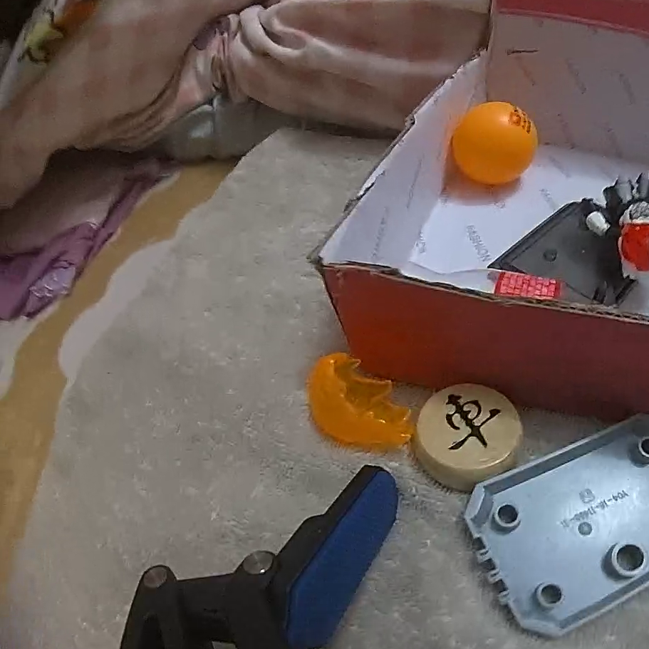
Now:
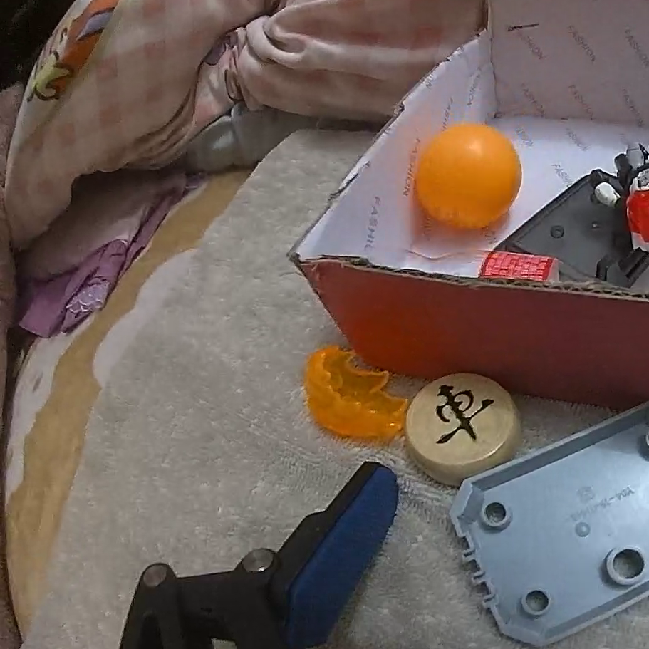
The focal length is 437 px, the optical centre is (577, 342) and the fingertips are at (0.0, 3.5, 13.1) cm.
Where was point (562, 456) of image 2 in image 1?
[564, 462]
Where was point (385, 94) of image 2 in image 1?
[376, 102]
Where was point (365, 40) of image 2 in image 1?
[363, 46]
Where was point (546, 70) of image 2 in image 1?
[536, 96]
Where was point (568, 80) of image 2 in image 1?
[556, 108]
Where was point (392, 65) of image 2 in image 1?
[390, 75]
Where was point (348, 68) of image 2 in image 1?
[345, 71]
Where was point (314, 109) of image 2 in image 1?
[300, 108]
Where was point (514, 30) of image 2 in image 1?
[513, 55]
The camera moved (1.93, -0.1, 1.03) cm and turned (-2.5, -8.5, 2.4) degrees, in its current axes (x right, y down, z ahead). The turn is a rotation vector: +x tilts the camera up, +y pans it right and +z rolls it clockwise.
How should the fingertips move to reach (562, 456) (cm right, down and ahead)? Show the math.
Same point in image 1: (564, 462)
Lens distortion: small
Without the rotation = (564, 462) rotated by (2.5, 8.5, -2.4) degrees = (633, 442)
Shift in x = 633 - 562 = 71 px
Pixels from centre = 633 - 577 = 56 px
Depth = (focal length · move right - pixels from centre · move ahead) / shift = (437 · 1.93 - 56 · 1.03) / 71 = (843.41 - 57.68) / 71 = 785.73 / 71 = 11.1 cm
Right of the camera = (x - centre x) · depth / focal length = (562 - 577) · 11.1 / 437 = -0.4 cm
Down from the camera = (y - centre y) · depth / focal length = (456 - 342) · 11.1 / 437 = 2.9 cm
From the fingertips = (right, down, depth) - fingertips = (-0.4, 2.9, 11.1) - (0.0, 3.5, 13.1) = (-0.4, -0.6, -2.0) cm
Between the fingers? maybe
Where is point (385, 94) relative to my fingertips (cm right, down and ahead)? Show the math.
Same point in image 1: (376, 102)
Lens distortion: large, but it has little effect on this depth
Without the rotation = (376, 102) rotated by (2.5, 8.5, -2.4) degrees = (437, 98)
Shift in x = 437 - 385 = 52 px
Pixels from centre = 437 - 577 = -140 px
Depth = (focal length · move right - pixels from centre · move ahead) / shift = (437 · 1.93 - (-140) · 1.03) / 52 = (843.41 - (-144.2)) / 52 = 987.61 / 52 = 19.0 cm
Right of the camera ≈ -10.2 cm
Down from the camera ≈ -13.3 cm
From the fingertips = (right, down, depth) - fingertips = (-10.2, -13.3, 19.0) - (0.0, 3.5, 13.1) = (-10.2, -16.8, 5.9) cm
Between the fingers? no
